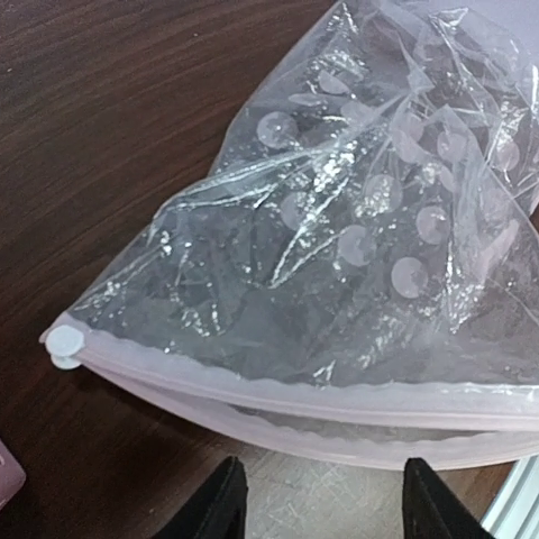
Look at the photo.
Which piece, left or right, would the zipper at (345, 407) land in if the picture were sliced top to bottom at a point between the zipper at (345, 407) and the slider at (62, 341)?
right
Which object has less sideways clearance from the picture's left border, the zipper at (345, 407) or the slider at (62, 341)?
the slider
